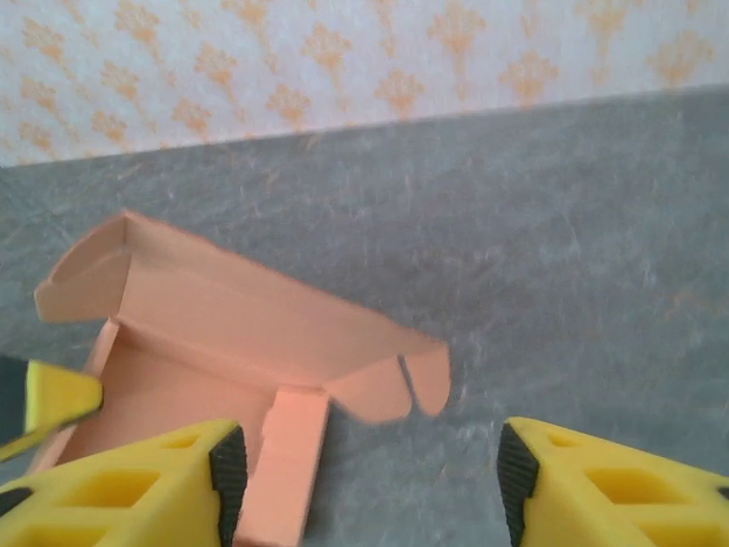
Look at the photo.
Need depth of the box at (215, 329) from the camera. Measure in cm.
28.2 centimetres
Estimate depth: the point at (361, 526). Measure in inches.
11.6 inches
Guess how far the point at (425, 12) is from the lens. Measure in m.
0.453 metres
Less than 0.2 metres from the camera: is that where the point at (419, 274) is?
no
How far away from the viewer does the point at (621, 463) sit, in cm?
7.0 centimetres
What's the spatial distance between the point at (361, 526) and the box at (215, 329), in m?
0.157 metres
